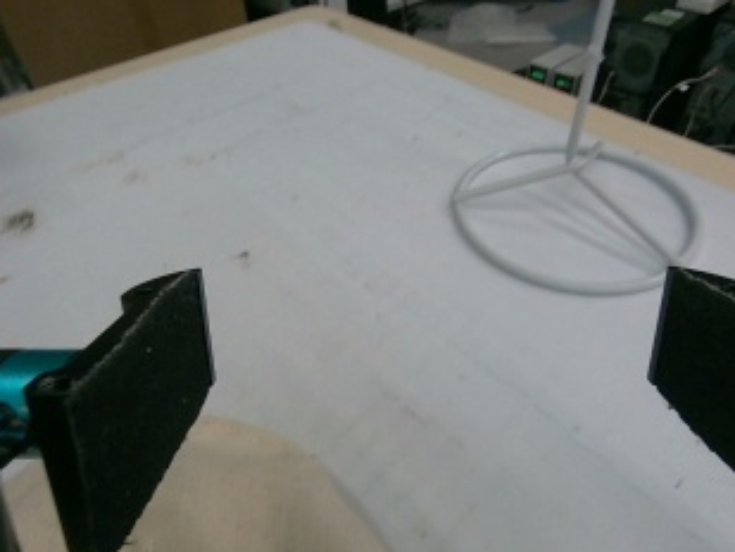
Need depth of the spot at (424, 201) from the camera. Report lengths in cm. That's 31.7 cm.
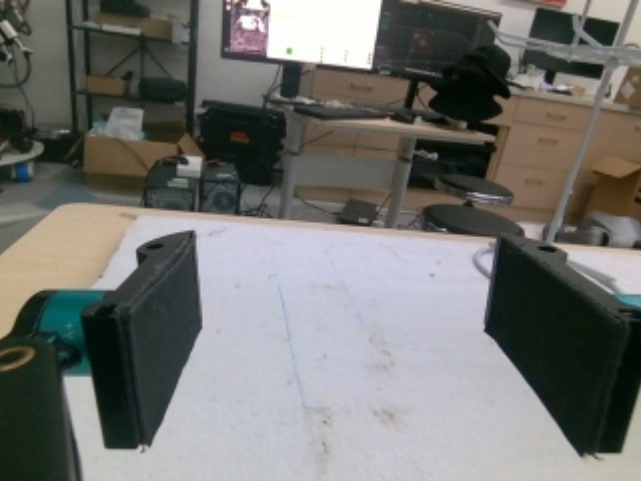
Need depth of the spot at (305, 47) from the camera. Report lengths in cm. That's 171.3 cm.
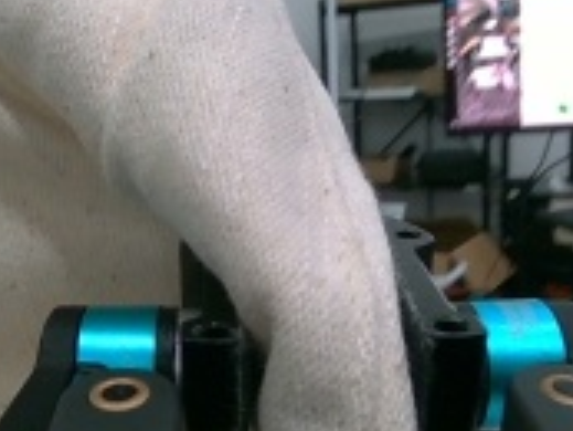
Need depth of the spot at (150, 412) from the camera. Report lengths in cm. That's 6.7 cm.
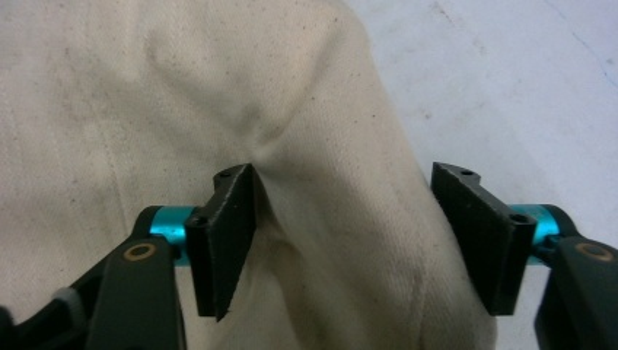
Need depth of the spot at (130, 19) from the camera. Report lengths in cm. That's 10.8 cm.
